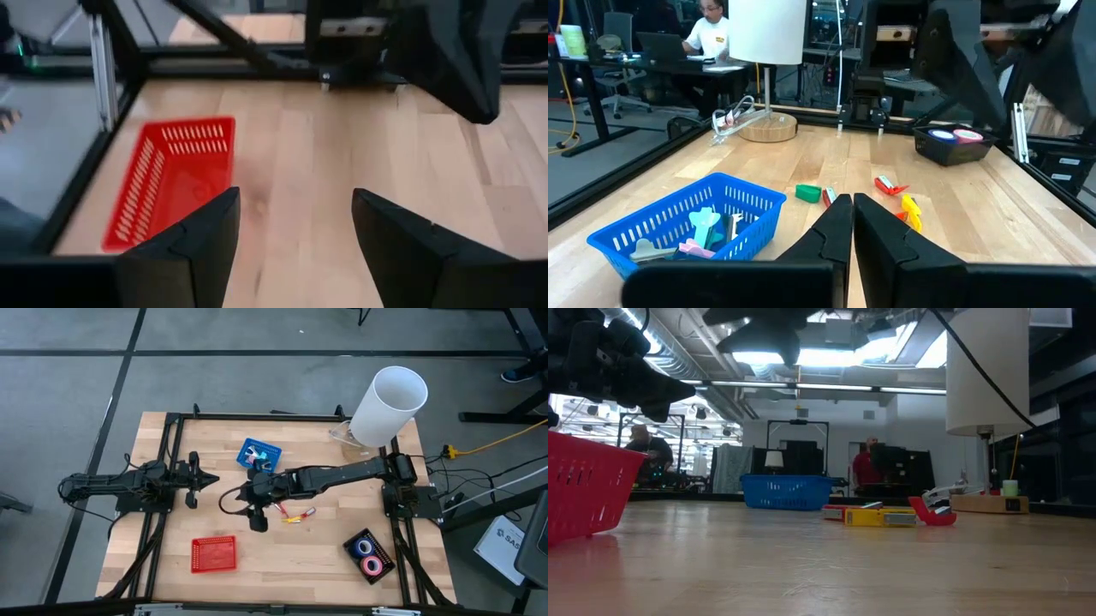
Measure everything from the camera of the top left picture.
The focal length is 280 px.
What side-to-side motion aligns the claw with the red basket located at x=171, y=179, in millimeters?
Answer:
137 to the left
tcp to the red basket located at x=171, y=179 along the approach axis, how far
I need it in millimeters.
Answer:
218
